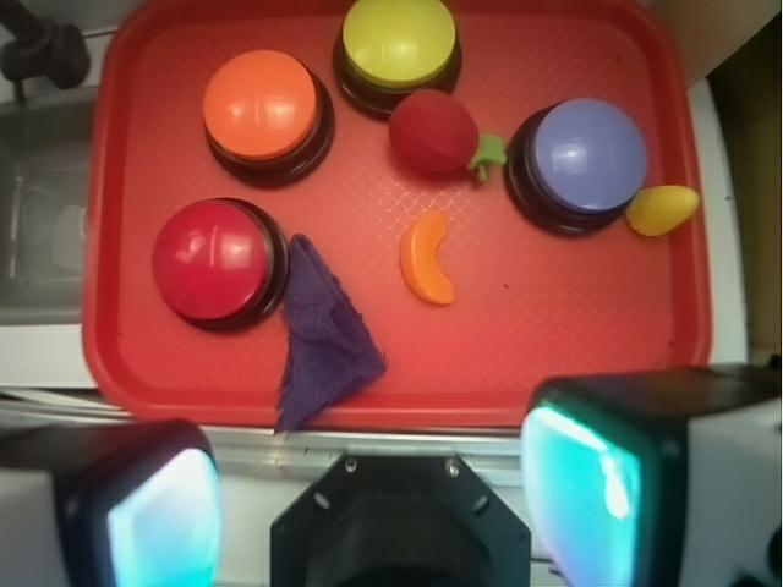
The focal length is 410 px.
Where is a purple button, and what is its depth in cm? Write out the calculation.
Pixel: (589, 146)
Edges: (590, 99), (590, 212)
Size in the image = 212 - 99 = 113 px
Actual size ≈ 6.8 cm
Distance = focal length · actual size / size in the image = 410 · 6.8 / 113 = 24.7 cm
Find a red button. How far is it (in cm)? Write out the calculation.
Pixel: (213, 256)
Edges: (212, 201), (212, 319)
Size in the image = 319 - 201 = 118 px
Actual size ≈ 7.0 cm
Distance = focal length · actual size / size in the image = 410 · 7.0 / 118 = 24.3 cm
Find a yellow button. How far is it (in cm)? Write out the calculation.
Pixel: (398, 42)
Edges: (344, 44), (454, 44)
Size in the image = 454 - 344 = 110 px
Actual size ≈ 6.7 cm
Distance = focal length · actual size / size in the image = 410 · 6.7 / 110 = 25.0 cm
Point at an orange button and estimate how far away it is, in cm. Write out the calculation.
Pixel: (259, 98)
Edges: (203, 105), (316, 105)
Size in the image = 316 - 203 = 113 px
Actual size ≈ 6.9 cm
Distance = focal length · actual size / size in the image = 410 · 6.9 / 113 = 25.0 cm
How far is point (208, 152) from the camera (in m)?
0.269
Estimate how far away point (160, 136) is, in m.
0.271
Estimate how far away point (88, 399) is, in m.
0.266
